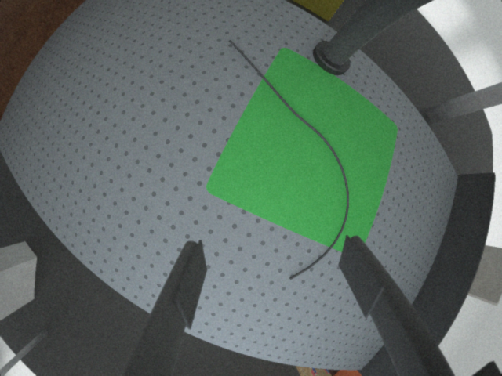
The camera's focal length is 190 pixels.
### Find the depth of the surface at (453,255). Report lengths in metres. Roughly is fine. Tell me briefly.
About 0.35 meters from the camera.

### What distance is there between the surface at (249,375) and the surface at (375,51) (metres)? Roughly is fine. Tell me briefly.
About 2.93 meters apart.

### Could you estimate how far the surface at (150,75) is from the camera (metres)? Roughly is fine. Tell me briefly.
About 0.30 meters from the camera.

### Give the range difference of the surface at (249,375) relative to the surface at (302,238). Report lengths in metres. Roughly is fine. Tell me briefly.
0.67 meters farther.

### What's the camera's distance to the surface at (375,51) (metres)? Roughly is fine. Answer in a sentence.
I'd say 1.19 meters.

